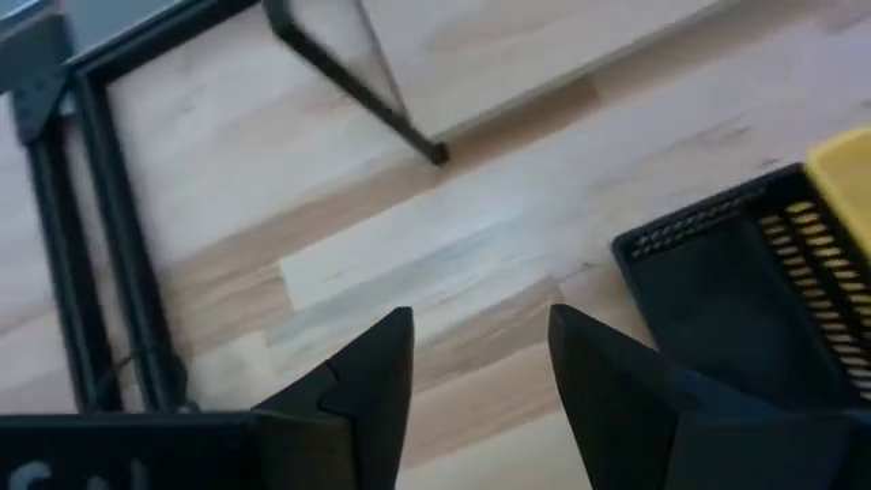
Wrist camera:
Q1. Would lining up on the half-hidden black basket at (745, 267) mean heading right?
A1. Yes.

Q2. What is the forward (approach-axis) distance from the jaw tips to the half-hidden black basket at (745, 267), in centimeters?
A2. 16.4

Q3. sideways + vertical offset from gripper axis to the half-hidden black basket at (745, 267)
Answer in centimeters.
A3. right: 18.5 and down: 5.1

